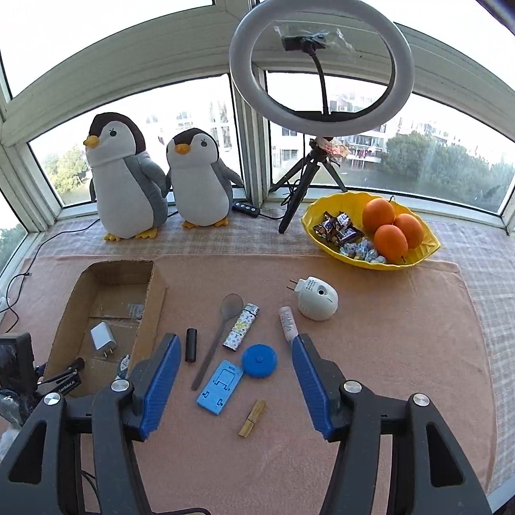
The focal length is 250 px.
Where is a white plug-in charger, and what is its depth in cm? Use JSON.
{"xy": [317, 296], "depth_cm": 34.2}
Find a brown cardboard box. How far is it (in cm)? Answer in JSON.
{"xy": [103, 292], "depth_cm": 44.6}
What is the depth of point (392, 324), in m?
0.34
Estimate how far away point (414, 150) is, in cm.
41.6
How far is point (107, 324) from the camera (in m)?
0.39
